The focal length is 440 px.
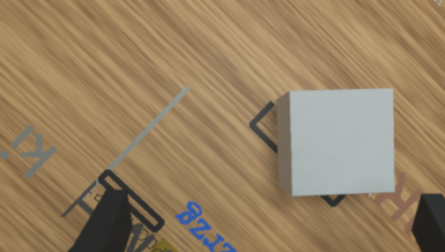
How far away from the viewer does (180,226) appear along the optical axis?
0.826 ft

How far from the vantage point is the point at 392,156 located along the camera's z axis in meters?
0.204

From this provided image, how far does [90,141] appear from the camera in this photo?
25.3 centimetres

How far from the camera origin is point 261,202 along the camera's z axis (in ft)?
0.827

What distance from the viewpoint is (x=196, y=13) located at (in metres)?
0.255

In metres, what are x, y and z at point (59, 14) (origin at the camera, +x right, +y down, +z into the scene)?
(-0.090, -0.062, 0.255)

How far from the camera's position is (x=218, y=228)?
0.826 feet

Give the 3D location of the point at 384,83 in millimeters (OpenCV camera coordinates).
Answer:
(95, -24, 254)

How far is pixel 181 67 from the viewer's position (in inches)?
10.00

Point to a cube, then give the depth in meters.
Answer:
(336, 142), 0.204 meters

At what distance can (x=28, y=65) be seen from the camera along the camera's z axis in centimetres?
25.4
